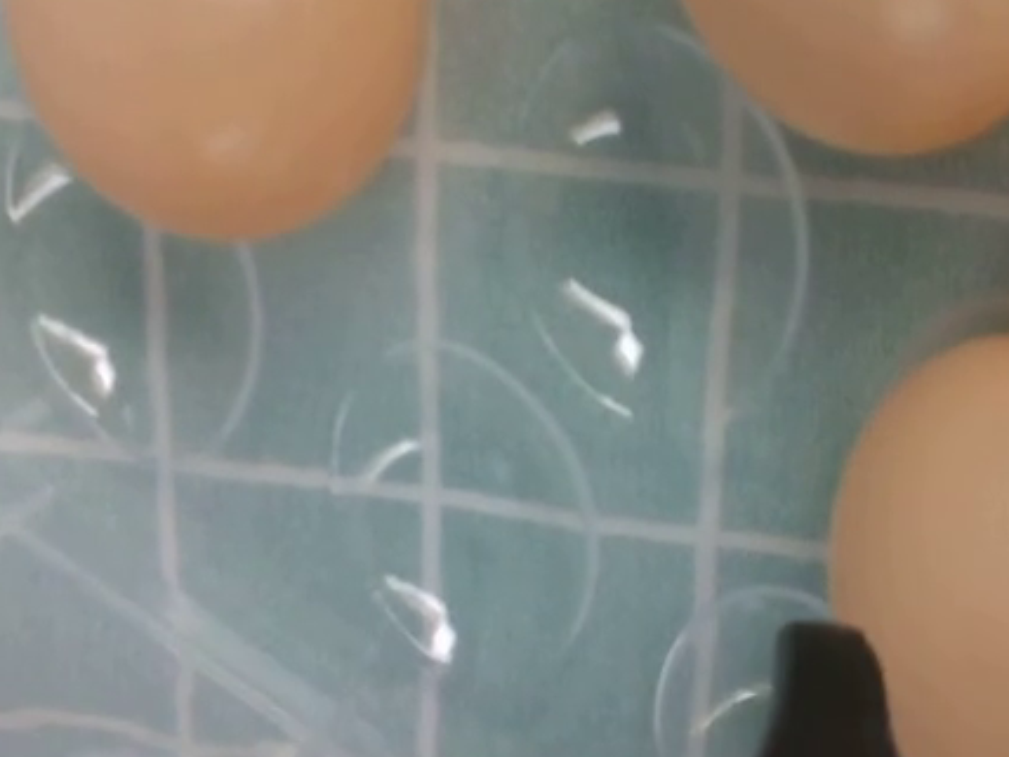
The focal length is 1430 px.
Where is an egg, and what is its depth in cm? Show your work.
Pixel: (218, 5)
Edges: (12, 45), (425, 45)
Apparent span = 425 - 12 = 413 px
True span ≈ 4.1 cm
Depth = focal length * true span / apparent span = 1430 * 4.1 / 413 = 14.2 cm
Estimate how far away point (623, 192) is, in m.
0.179
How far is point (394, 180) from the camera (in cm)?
18.6
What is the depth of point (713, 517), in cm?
19.2
